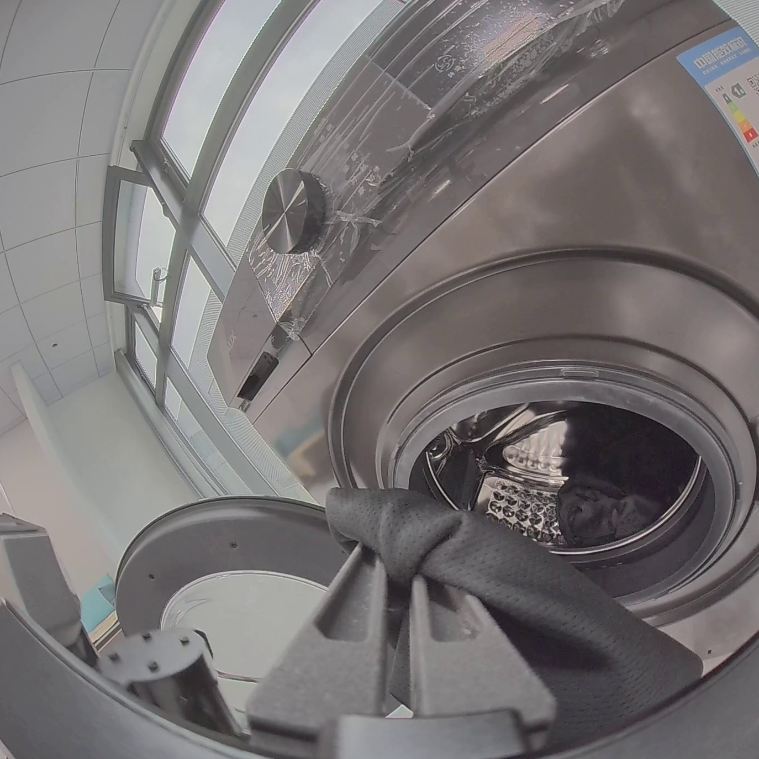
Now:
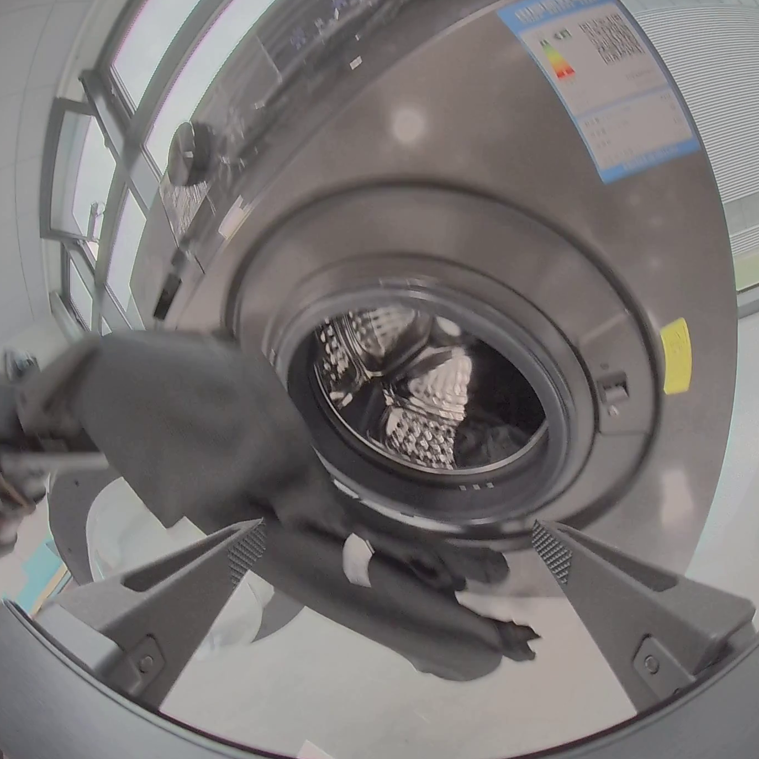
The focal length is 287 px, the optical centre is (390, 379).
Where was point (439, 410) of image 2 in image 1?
[541, 476]
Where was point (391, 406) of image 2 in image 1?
[484, 475]
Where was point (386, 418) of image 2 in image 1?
[479, 488]
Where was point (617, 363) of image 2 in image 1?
out of view
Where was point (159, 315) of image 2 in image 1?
[247, 395]
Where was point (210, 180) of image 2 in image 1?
[327, 243]
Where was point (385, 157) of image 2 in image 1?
[580, 221]
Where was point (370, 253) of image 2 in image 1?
[543, 334]
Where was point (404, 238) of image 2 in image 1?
[590, 317]
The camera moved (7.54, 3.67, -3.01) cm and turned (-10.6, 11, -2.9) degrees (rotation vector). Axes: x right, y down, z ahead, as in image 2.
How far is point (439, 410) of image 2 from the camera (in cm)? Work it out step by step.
Same point in image 1: (541, 476)
Lens distortion: too large to triangulate
Depth ≈ 64.2 cm
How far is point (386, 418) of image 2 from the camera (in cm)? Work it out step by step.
Same point in image 1: (479, 488)
Lens distortion: too large to triangulate
Depth ≈ 65.1 cm
